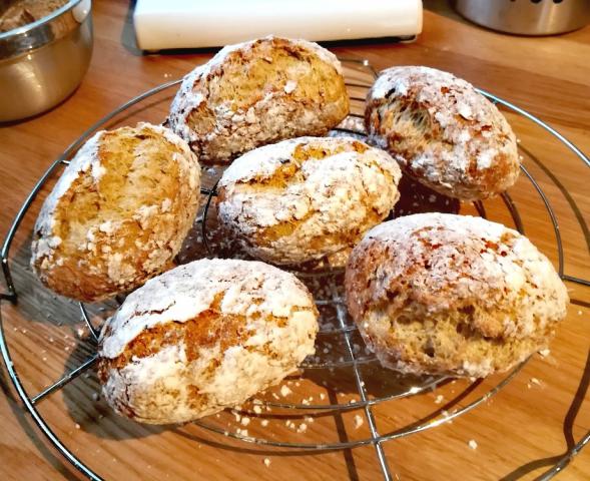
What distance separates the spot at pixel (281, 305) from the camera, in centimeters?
The camera is 40.0 cm from the spot at pixel (281, 305).
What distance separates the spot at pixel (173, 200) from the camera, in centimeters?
The camera is 45.0 cm from the spot at pixel (173, 200).
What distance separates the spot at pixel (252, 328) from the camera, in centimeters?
The camera is 39.2 cm from the spot at pixel (252, 328).
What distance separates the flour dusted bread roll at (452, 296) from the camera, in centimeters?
The camera is 38.5 cm from the flour dusted bread roll at (452, 296).
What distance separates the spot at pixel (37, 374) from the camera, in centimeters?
The camera is 45.3 cm from the spot at pixel (37, 374).
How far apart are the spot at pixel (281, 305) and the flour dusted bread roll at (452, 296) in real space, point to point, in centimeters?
Roughly 8.1 cm.
